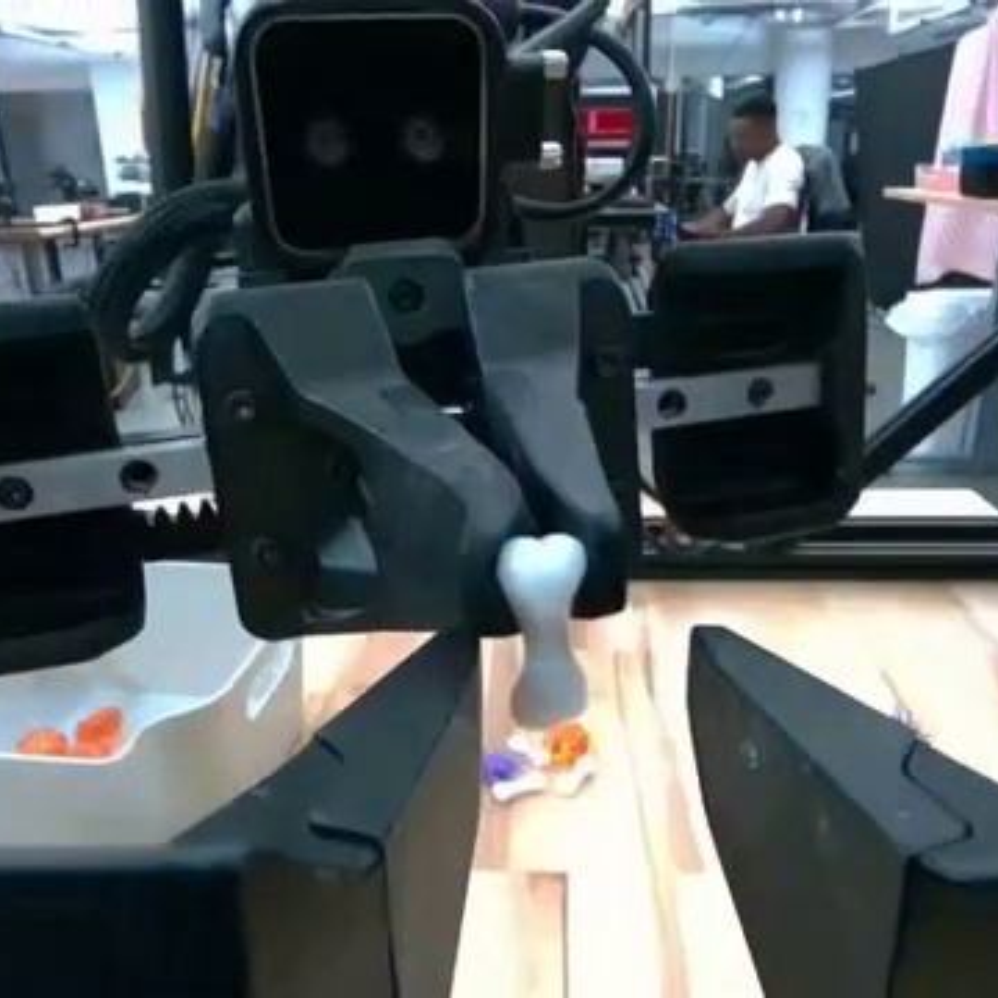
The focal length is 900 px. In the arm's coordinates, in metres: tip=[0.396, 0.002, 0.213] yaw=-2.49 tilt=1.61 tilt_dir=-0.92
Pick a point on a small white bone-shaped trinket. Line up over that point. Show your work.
Small white bone-shaped trinket: at (547, 625)
Going straight down, the gripper lands at: (590, 663)
Error right in the picture ≈ -0.006 m
Error up in the picture ≈ -0.011 m (measured in the arm's xy plane; from this camera angle, the point appears above the landing spot)
Picture right, in the arm's axes = (cos(yaw), sin(yaw)) = (cos(-2.49), sin(-2.49)) = (-0.795, -0.606)
Picture up, in the arm's axes = (-sin(yaw), cos(yaw)) = (0.606, -0.795)
Move = error right · picture right + error up · picture up = -0.006 · (-0.795, -0.606) + (-0.011) · (0.606, -0.795) = (-0.002, 0.012) m
New position = tip + move = (0.396, 0.002) + (-0.002, 0.012) = (0.394, 0.014) m
Length of the move = √((-0.002)² + 0.012²) = 0.012 m
Lined up before the move (within 0.02 m)? 0.012 < 0.02, so yes
